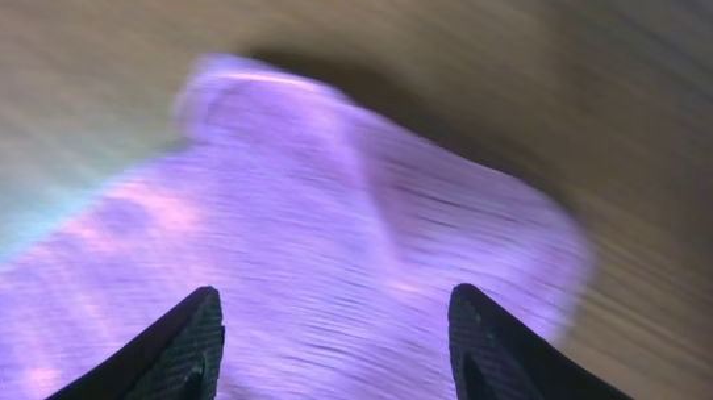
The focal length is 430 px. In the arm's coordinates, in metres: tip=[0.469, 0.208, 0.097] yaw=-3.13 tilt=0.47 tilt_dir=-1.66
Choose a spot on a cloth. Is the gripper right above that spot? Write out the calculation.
Cloth: at (312, 211)
Going straight down, the gripper lands at: (319, 245)
Gap right in the image ≈ -0.004 m
Gap up in the image ≈ 0.016 m
Image right, in the arm's axes = (cos(yaw), sin(yaw)) = (cos(-3.13), sin(-3.13)) = (-1.000, -0.012)
Image up, in the arm's axes = (-sin(yaw), cos(yaw)) = (0.012, -1.000)
Move = gap right * image right + gap up * image up = -0.004 * (-1.000, -0.012) + 0.016 * (0.012, -1.000) = (0.004, -0.016) m
New position = tip + move = (0.469, 0.208) + (0.004, -0.016) = (0.473, 0.192) m
Length of the move = sqrt(0.004^2 + (-0.016)^2) = 0.016 m
Lined up (within 0.02 m)? 0.016 < 0.02, so yes
